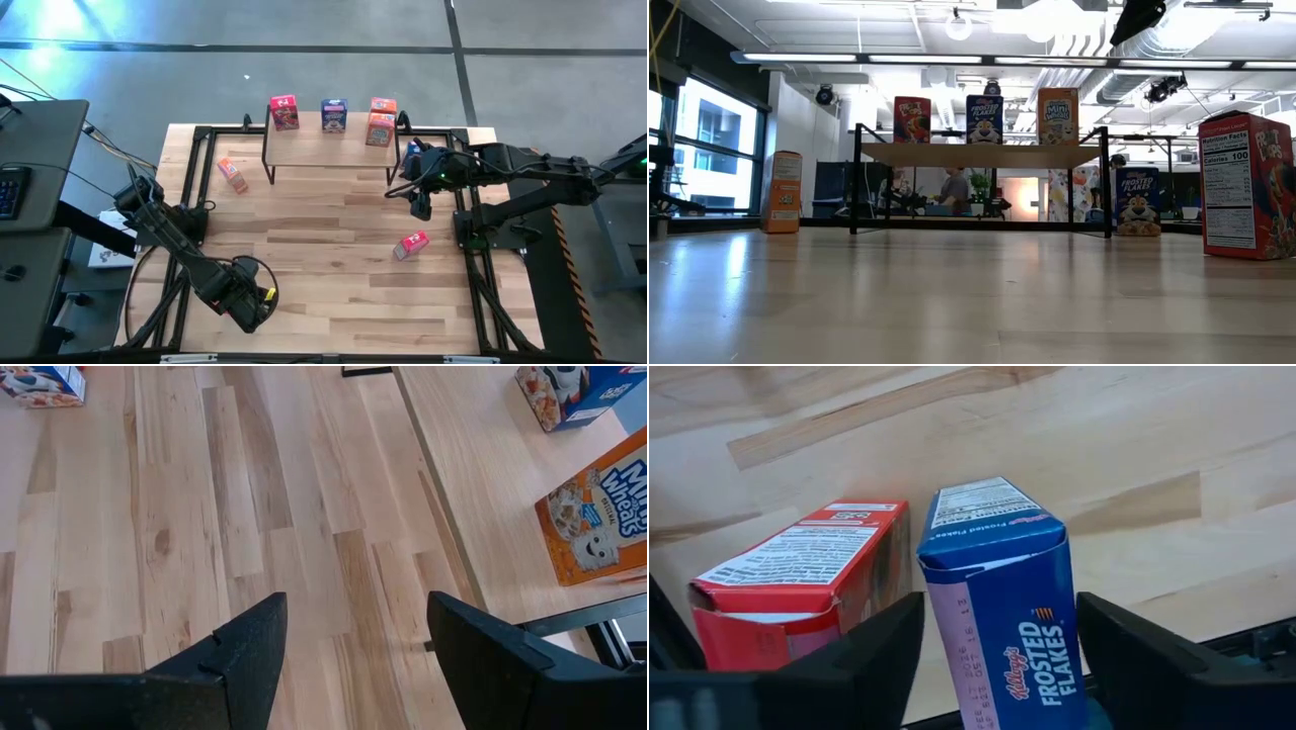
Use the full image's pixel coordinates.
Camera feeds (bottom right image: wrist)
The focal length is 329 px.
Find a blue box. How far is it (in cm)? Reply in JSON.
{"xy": [1002, 598], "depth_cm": 8.7}
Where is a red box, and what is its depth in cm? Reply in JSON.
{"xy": [800, 584], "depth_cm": 9.0}
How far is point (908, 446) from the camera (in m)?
0.193
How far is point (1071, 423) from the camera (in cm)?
19.4
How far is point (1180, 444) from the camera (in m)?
0.202
